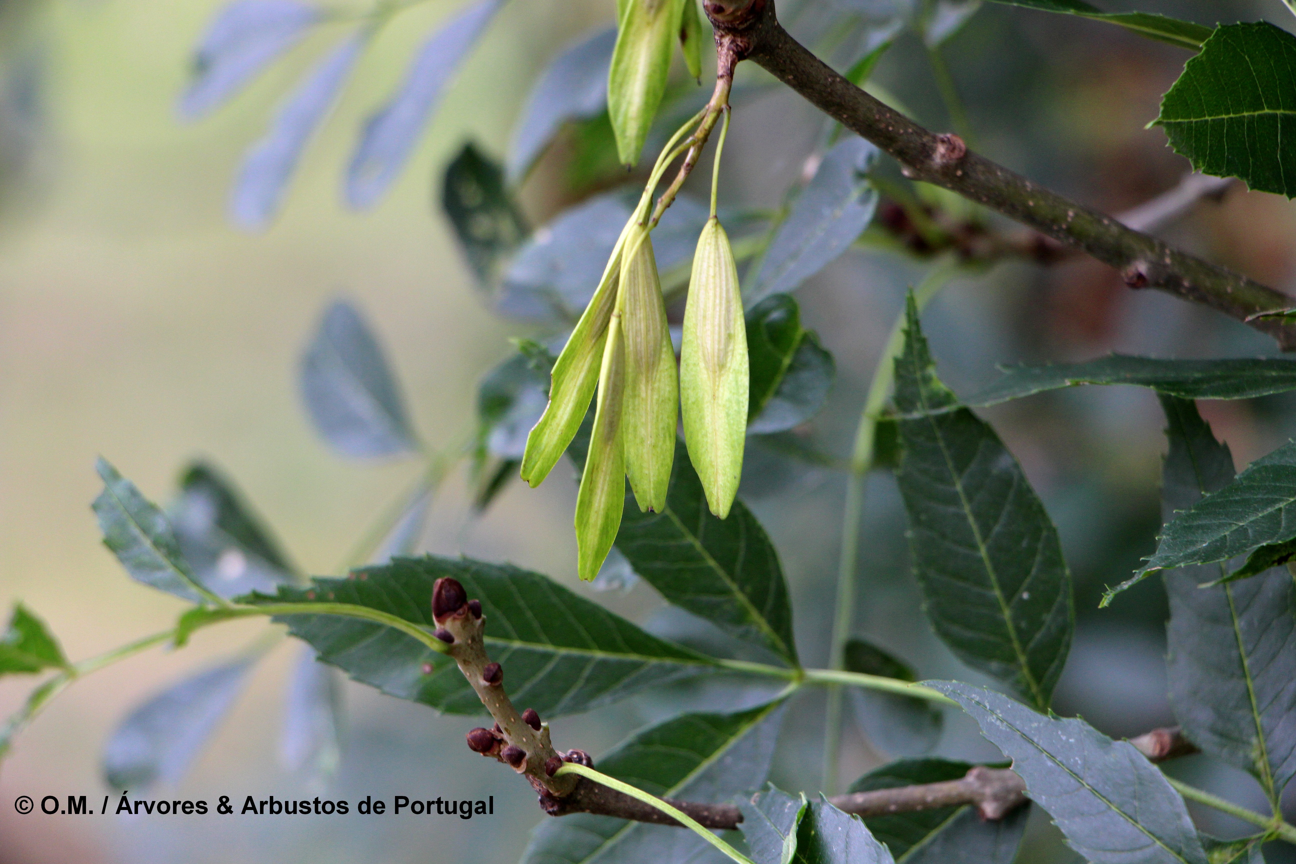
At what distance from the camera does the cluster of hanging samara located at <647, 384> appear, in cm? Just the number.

14.0

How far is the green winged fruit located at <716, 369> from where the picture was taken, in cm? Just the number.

13.7

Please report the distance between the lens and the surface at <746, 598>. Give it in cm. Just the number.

19.0

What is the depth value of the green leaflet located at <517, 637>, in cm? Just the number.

17.9

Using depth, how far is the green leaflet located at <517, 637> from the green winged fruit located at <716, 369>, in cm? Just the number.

6.2

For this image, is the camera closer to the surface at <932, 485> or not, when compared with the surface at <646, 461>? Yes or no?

no

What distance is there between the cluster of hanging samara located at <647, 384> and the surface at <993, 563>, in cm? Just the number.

6.8

